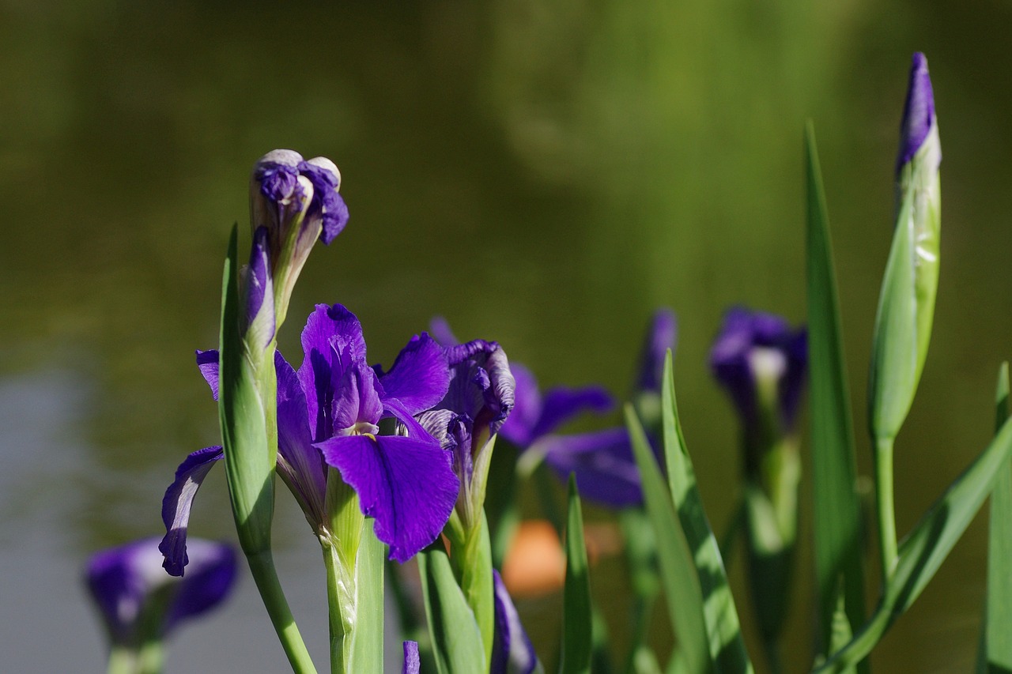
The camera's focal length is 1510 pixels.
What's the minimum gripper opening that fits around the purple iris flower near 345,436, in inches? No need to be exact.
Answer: 4 in
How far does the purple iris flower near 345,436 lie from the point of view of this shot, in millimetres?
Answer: 511 mm
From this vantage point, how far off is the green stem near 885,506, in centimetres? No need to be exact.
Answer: 59 cm
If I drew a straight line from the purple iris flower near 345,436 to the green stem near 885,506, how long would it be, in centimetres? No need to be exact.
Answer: 22 cm
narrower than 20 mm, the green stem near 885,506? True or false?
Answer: True
